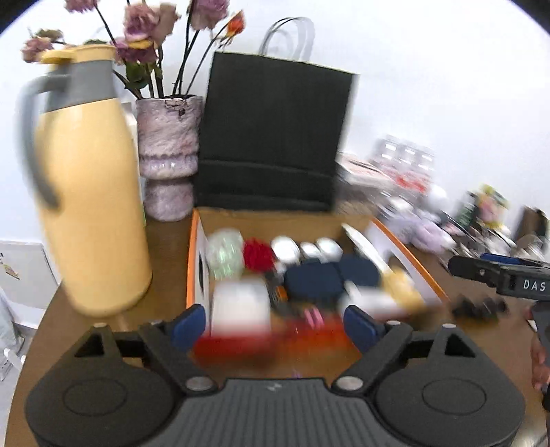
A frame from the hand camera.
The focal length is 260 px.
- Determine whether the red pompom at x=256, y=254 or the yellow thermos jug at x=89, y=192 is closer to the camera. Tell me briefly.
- The yellow thermos jug, it seems.
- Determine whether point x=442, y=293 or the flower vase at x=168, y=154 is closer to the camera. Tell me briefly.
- Point x=442, y=293, it seems.
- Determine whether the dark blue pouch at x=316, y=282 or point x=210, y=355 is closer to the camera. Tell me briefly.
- Point x=210, y=355, it seems.
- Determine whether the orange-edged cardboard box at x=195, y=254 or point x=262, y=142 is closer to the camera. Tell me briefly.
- The orange-edged cardboard box at x=195, y=254, it seems.
